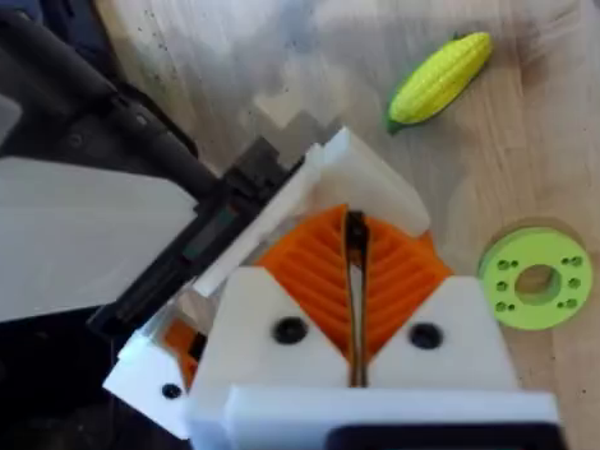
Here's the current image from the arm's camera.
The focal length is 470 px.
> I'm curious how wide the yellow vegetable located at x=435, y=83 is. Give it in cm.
Approximately 3.3 cm.
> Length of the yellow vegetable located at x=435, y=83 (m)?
It measures roughly 0.092 m.
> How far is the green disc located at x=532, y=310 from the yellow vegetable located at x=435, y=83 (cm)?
I'd say 20.5 cm.
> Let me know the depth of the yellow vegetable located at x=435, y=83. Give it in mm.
The depth is 319 mm.
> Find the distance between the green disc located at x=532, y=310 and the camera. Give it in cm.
I'd estimate 38.9 cm.
